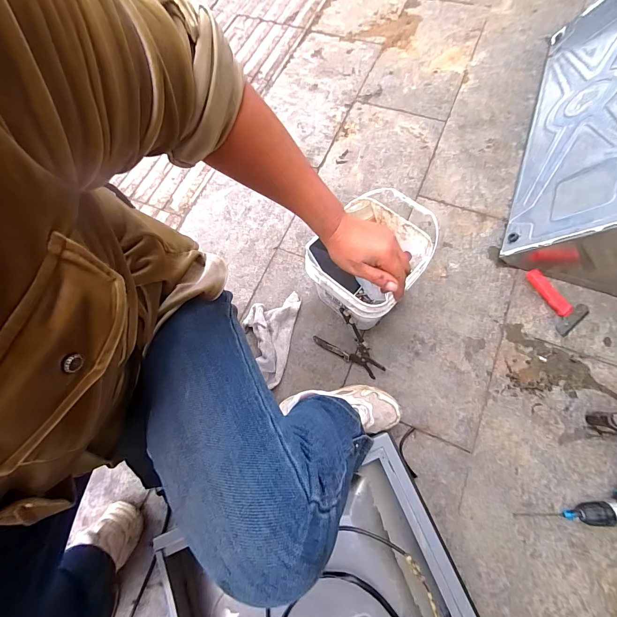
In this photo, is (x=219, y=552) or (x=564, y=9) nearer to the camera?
(x=219, y=552)

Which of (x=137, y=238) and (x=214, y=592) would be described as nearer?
(x=137, y=238)

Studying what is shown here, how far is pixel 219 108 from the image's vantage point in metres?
0.271

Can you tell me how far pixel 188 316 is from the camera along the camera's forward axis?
34.8cm

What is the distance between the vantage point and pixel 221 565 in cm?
24.6

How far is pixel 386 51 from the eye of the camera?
1.124 metres

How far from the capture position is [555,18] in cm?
115.5

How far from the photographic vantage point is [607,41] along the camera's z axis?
91.7cm

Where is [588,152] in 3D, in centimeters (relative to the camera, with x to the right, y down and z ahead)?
(67.8, -37.9, 76.4)

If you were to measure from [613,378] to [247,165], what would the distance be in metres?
0.927

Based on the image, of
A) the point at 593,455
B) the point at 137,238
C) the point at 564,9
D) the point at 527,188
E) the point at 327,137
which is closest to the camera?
the point at 137,238

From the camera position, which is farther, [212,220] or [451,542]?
[212,220]

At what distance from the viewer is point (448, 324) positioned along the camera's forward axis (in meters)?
0.781

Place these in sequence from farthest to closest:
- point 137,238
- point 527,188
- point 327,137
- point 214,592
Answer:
point 327,137 → point 527,188 → point 214,592 → point 137,238

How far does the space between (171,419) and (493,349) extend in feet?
2.418

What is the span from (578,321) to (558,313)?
0.172ft

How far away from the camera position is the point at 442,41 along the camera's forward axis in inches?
45.17

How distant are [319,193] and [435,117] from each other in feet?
2.946

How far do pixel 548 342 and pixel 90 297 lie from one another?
919 mm

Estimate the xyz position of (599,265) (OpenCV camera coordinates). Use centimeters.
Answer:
(70.6, -10.4, 76.4)

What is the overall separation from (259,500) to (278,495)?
0.016 m

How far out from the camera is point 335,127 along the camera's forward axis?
1.009 m

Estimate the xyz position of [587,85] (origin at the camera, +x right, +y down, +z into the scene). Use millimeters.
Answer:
(776, -621, 877)
